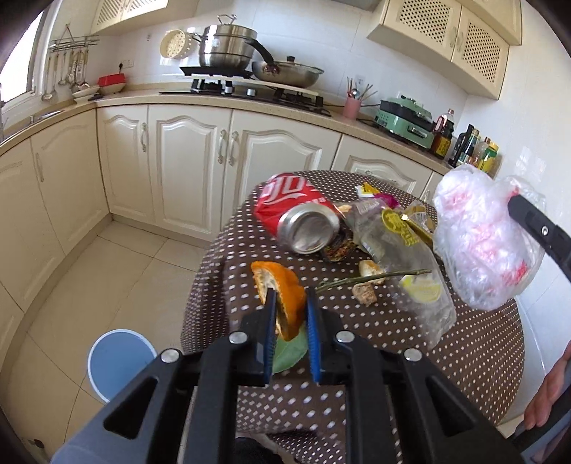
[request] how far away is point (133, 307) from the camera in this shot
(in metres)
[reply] 0.771 metres
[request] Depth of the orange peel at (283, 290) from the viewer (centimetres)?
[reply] 11.2 centimetres
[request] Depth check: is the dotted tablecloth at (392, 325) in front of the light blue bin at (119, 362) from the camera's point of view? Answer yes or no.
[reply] yes
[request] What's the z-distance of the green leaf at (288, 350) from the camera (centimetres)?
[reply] 12.3 centimetres
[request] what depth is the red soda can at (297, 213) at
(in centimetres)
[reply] 21.0 centimetres
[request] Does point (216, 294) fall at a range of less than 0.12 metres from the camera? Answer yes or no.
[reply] no
